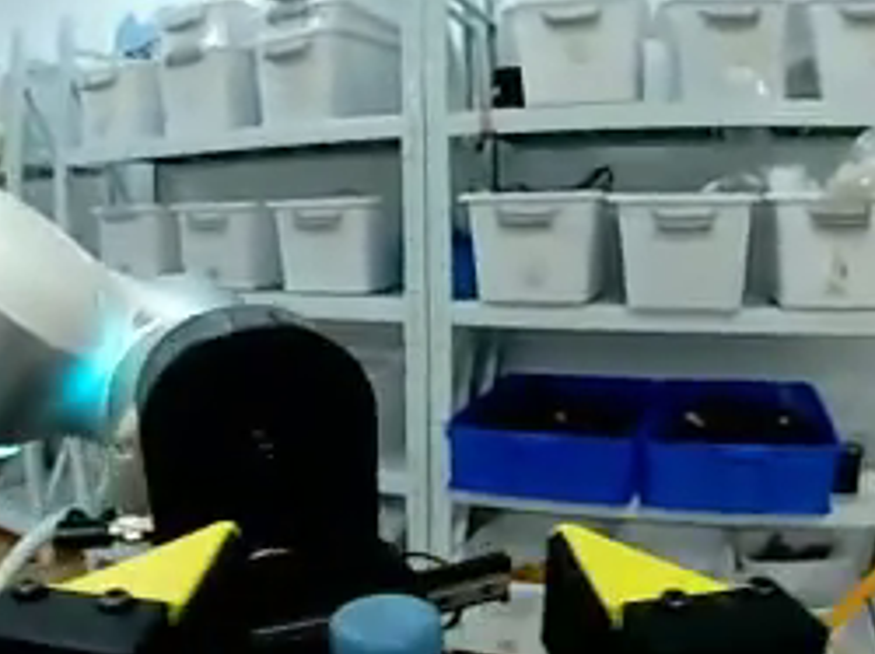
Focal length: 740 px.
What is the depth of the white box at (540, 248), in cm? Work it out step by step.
Real size ≈ 25.4 cm
Edges: (477, 248), (600, 248)
Size in the image = 600 - 477 = 123 px
Distance = focal length · real size / size in the image = 740 · 25.4 / 123 = 152.8 cm
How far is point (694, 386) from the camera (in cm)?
190.0
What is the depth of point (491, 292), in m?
1.570
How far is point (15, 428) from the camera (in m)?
0.307
